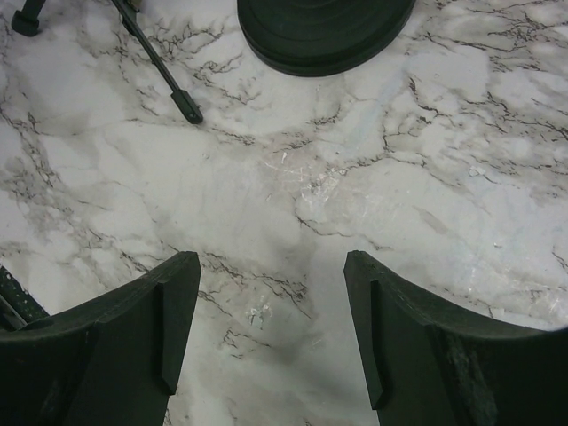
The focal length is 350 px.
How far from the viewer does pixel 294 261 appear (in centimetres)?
19.3

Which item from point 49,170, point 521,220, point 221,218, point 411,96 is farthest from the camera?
point 49,170

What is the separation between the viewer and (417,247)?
176mm

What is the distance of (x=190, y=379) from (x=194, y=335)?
0.024 metres

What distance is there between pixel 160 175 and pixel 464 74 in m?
0.189

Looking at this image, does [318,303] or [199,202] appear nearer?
[318,303]

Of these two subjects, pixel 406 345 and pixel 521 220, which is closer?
pixel 406 345

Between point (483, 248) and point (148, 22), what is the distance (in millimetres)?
266

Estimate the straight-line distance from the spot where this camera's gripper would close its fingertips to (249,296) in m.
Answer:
0.057

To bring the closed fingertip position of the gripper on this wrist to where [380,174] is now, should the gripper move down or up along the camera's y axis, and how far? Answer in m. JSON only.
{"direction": "up", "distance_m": 0.041}

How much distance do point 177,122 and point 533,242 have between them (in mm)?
214

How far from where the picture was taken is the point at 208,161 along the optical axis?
21.9cm

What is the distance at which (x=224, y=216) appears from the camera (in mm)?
210

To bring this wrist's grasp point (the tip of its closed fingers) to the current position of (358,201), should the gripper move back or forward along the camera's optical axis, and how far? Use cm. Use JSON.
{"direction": "forward", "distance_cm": 3.9}

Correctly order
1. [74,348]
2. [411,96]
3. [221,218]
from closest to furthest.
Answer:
[74,348]
[411,96]
[221,218]

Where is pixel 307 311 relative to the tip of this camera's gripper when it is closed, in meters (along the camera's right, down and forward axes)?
(0.017, 0.032, 0.038)

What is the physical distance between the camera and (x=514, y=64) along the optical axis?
177 mm

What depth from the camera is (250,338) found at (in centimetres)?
19.3

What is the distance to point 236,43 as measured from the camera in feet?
0.746

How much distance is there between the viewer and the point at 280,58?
204 mm

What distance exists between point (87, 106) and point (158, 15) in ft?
0.278

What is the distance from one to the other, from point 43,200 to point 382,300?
10.28 inches

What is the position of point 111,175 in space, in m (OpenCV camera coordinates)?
(-0.121, -0.027, 0.240)

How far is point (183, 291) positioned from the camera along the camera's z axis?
0.413 ft

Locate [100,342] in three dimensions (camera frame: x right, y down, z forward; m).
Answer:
(-0.038, 0.026, 0.070)

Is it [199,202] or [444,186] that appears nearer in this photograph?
[444,186]

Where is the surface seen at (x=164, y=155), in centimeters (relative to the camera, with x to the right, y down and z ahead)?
(-8.0, -3.9, 23.0)
